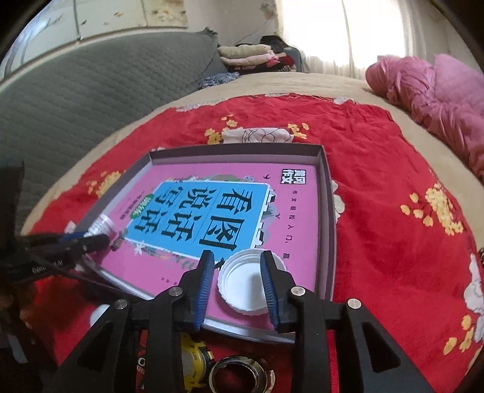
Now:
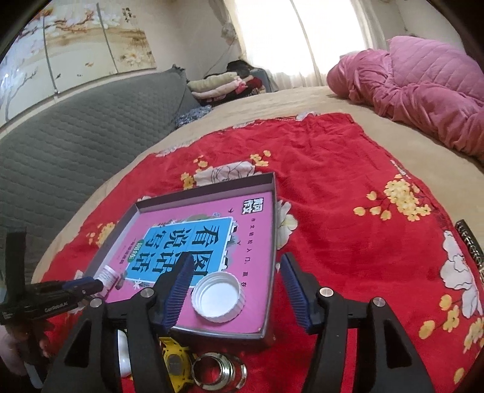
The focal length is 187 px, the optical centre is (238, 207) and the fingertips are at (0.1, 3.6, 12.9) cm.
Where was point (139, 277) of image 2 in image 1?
[143, 239]
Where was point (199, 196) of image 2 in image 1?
[227, 154]
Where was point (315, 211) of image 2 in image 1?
[364, 198]
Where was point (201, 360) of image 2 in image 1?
[228, 366]
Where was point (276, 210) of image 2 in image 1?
[322, 186]
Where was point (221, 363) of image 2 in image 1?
[254, 372]
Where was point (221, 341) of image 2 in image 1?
[250, 340]
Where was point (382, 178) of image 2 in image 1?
[422, 183]
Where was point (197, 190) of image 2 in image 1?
[225, 147]
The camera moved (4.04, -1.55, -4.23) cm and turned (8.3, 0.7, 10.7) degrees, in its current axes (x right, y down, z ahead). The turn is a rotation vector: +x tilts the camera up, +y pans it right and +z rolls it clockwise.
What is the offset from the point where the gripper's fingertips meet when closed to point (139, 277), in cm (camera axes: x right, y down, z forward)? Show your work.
Match in image 1: (143, 239)
Lens distortion: too large to triangulate
Depth ≈ 22.7 cm
Right of the camera ≈ -14.1 cm
Down from the camera ≈ 10.0 cm
From the fingertips = (right, down, depth) - fingertips = (-14.1, 10.0, 22.7) - (0.1, 3.6, 12.9) = (-14.2, 6.4, 9.8) cm
Between the fingers? no
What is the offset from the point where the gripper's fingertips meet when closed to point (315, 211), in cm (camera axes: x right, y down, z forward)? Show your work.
Match in image 1: (364, 198)
Lens distortion: too large to triangulate
Depth ≈ 22.1 cm
Right of the camera ≈ 9.6 cm
Down from the camera ≈ 0.5 cm
From the fingertips = (right, down, depth) - fingertips = (9.6, 0.5, 22.1) - (0.1, 3.6, 12.9) = (9.5, -3.1, 9.2) cm
Between the fingers? no
